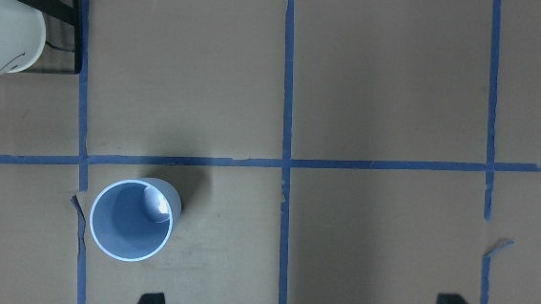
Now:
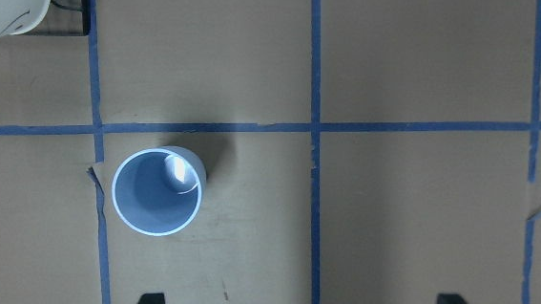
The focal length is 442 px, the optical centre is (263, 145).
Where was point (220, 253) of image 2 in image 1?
[193, 281]
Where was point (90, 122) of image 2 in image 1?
[76, 153]
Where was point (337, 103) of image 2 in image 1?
[306, 142]
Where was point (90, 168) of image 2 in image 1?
[73, 197]
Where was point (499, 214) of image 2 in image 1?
[457, 250]
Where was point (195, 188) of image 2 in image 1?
[171, 218]
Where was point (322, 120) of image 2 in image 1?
[292, 157]
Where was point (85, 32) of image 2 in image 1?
[76, 70]
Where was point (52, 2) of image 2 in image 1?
[48, 44]
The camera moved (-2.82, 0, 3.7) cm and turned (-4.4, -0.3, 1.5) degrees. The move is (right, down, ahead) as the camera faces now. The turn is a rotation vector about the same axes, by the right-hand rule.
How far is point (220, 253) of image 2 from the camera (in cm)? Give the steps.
Match in image 1: (193, 281)
Lens distortion: small
With the camera's turn undone = (193, 281) rotated by (4.4, 0.3, -1.5) degrees = (200, 246)
Shift in x = 200 - 220 = -20 px
Pixels from centre = 200 - 263 = -63 px
Depth = (focal length * move right - pixels from centre * move ahead) / shift = (442 * (-2.82) - (-63) * 3.7) / (-20) = (-1246.44 - (-233.1)) / (-20) = -1013.34 / (-20) = 50.7 cm
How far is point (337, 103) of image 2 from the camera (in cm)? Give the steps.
Match in image 1: (306, 142)
Lens distortion: small
With the camera's turn undone = (306, 142) rotated by (4.4, 0.3, -1.5) degrees = (308, 107)
Shift in x = 308 - 337 = -29 px
Pixels from centre = 308 - 263 = 45 px
Depth = (focal length * move right - pixels from centre * move ahead) / shift = (442 * (-2.82) - 45 * 3.7) / (-29) = (-1246.44 - 166.5) / (-29) = -1412.94 / (-29) = 48.7 cm
